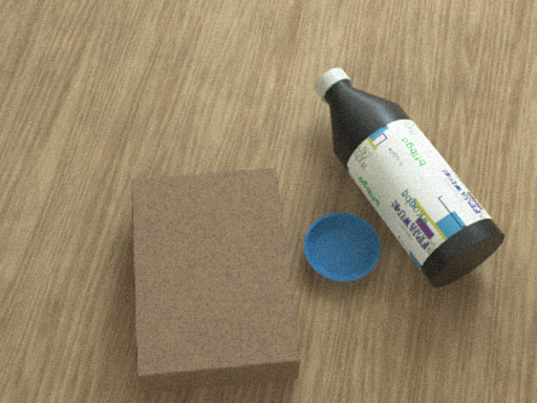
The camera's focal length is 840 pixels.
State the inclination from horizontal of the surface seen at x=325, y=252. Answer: 0 deg
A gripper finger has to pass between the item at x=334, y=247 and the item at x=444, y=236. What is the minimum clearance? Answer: 11 millimeters
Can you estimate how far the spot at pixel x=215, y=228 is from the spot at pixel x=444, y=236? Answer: 175 millimeters
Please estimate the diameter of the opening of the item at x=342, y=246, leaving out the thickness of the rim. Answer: 58 millimeters
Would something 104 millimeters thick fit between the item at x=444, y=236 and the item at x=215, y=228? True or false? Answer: false
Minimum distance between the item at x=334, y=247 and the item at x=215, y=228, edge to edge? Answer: 17 millimeters
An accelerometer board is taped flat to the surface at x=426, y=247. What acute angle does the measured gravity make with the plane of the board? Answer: 31 deg
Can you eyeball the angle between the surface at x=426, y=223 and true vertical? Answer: 52 deg
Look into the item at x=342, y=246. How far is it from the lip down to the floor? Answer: 9 millimeters
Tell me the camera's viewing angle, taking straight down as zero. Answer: 29 deg
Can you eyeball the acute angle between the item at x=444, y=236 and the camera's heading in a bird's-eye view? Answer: 31 deg
